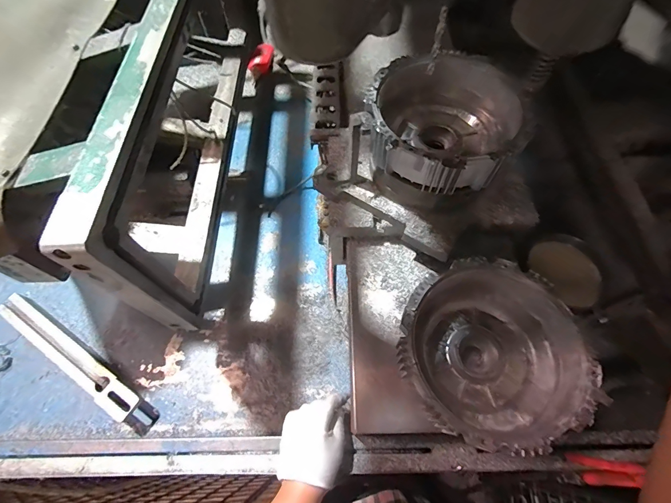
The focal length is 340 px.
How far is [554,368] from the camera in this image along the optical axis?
15.55 inches

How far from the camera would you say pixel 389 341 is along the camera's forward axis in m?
0.447

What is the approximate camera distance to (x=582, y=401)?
33.5 cm

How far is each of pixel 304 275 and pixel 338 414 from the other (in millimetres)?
268

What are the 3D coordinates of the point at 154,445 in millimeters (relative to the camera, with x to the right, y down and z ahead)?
(-270, 290, 506)

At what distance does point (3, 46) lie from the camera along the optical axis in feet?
1.557

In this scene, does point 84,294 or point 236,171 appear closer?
point 84,294

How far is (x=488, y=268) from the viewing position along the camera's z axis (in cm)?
39.9

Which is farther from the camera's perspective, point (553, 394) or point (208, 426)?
point (208, 426)

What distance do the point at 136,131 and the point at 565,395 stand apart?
1.772 feet

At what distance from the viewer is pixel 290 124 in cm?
85.9

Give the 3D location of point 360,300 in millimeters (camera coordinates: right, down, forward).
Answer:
(36, 69, 475)

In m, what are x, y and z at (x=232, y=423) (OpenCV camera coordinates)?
(-0.166, 0.279, 0.547)

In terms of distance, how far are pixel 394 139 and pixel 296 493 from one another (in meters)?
0.450

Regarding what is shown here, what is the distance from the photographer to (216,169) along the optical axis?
619 mm

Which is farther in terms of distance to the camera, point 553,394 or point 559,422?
point 553,394

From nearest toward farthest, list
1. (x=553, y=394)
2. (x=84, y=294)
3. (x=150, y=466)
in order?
1. (x=553, y=394)
2. (x=150, y=466)
3. (x=84, y=294)

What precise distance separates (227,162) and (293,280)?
26.6cm

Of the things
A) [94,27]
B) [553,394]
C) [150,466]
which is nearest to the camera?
[553,394]

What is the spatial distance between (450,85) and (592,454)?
0.555 m

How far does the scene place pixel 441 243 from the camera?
445 millimetres

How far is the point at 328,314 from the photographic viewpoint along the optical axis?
628mm

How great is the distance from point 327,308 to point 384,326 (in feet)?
0.642
